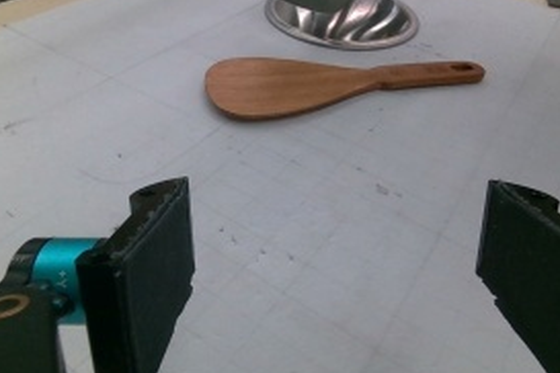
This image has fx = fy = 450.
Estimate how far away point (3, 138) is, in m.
0.269
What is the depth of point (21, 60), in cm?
33.4
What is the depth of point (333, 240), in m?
0.231
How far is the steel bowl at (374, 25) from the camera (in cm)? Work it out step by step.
Physical size ≈ 14.5 cm
Edge pixels: (267, 17), (415, 17)
Apparent size = 415 − 267 = 148 px
Depth = focal length × physical size ÷ apparent size = 450 × 14.5 ÷ 148 = 44.1 cm
